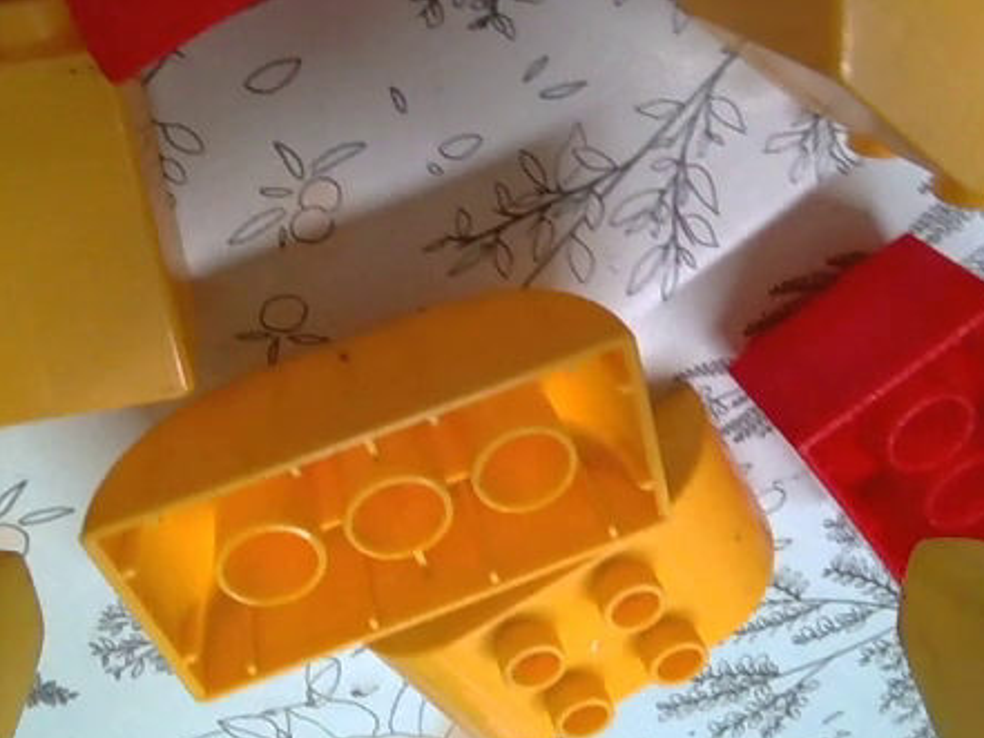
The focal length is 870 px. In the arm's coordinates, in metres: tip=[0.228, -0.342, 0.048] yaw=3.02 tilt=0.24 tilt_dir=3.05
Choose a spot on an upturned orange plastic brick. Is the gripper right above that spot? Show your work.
Upturned orange plastic brick: pixel (402, 500)
Spot straight below the gripper: (443, 511)
Offset right in the picture ≈ -0.005 m
Offset up in the picture ≈ 0.001 m
Picture right, in the arm's axes = (cos(yaw), sin(yaw)) = (cos(3.02), sin(3.02)) = (-0.993, 0.121)
Picture up, in the arm's axes = (-sin(yaw), cos(yaw)) = (-0.121, -0.993)
Move = offset right × picture right + offset up × picture up = -0.005 × (-0.993, 0.121) + 0.001 × (-0.121, -0.993) = (0.005, -0.002) m
New position = tip + move = (0.228, -0.342) + (0.005, -0.002) = (0.233, -0.344) m
Length of the move = √(0.005² + (-0.002)²) = 0.005 m
Lined up (within 0.02 m)? 0.005 < 0.02, so yes
